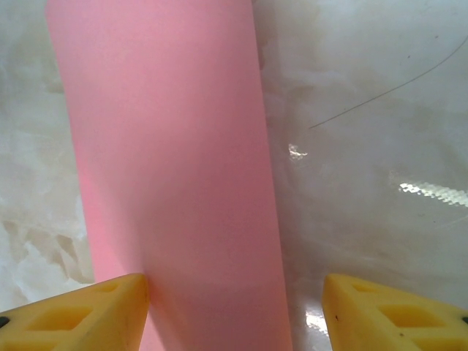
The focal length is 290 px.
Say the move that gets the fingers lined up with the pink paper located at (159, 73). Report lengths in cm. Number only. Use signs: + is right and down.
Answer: (-2.5, -6.2)
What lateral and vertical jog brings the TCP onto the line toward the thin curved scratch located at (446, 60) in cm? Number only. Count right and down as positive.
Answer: (5.7, -6.8)
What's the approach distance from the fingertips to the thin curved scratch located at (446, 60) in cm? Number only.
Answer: 1.5
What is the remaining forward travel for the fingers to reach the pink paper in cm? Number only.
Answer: 3.3
